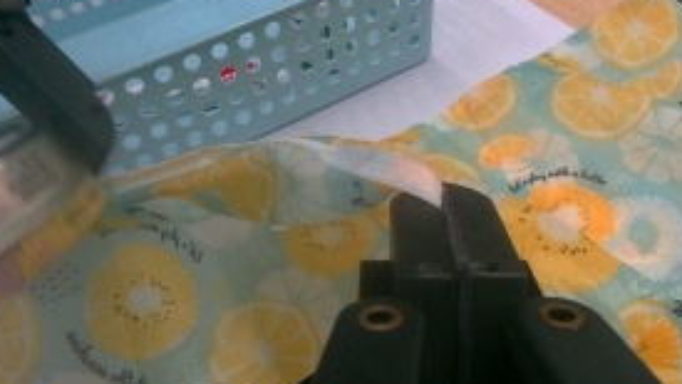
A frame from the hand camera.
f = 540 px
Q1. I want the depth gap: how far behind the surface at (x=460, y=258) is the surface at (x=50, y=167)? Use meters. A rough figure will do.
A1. 0.05

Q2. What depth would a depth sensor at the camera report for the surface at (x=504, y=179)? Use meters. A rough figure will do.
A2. 0.28

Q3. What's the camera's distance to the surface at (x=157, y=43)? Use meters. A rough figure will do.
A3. 0.41

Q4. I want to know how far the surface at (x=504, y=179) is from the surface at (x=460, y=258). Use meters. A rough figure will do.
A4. 0.21

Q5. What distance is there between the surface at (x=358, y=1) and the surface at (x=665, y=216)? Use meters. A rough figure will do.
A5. 0.20

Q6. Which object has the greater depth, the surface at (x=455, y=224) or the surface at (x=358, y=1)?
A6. surface at (x=358, y=1)

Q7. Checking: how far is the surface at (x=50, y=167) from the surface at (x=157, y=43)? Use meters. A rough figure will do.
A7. 0.31

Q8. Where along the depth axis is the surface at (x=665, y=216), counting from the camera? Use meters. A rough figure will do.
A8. 0.25

